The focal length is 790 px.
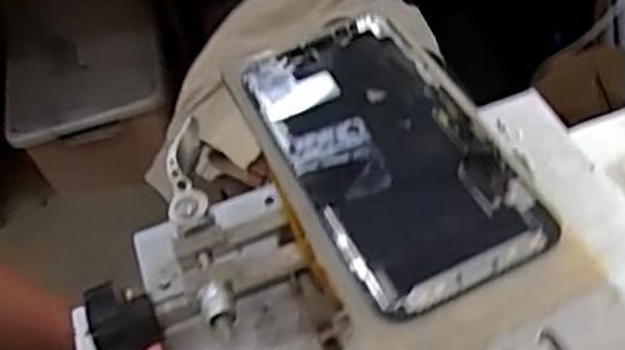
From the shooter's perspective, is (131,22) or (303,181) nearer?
(303,181)

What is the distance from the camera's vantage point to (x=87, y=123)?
139.4 cm

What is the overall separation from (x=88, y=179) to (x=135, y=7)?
35.2cm

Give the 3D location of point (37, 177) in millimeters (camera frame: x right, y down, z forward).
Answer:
(-517, 4, 1572)

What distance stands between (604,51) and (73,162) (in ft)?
3.263

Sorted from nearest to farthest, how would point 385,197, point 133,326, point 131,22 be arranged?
point 385,197 < point 133,326 < point 131,22

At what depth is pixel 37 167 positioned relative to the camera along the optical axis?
5.082 ft

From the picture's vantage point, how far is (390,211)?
0.279 metres

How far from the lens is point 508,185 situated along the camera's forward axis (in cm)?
27.3

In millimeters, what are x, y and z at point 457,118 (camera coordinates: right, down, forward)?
(56, -22, 301)

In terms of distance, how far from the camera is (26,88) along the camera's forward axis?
152.6cm

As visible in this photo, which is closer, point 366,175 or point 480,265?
point 480,265

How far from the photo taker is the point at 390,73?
328mm

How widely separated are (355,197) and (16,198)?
4.673ft

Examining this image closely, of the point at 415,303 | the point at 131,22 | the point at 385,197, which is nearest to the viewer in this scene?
the point at 415,303

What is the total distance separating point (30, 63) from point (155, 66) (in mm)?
231

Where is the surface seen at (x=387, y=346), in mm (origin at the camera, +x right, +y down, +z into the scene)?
(23, 53, 245)

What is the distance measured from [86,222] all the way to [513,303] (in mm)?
1455

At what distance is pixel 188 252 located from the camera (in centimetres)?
31.5

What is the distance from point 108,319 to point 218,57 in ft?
2.393

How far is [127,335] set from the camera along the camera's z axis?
0.315 m

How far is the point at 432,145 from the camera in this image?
11.64 inches

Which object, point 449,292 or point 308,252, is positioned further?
point 308,252
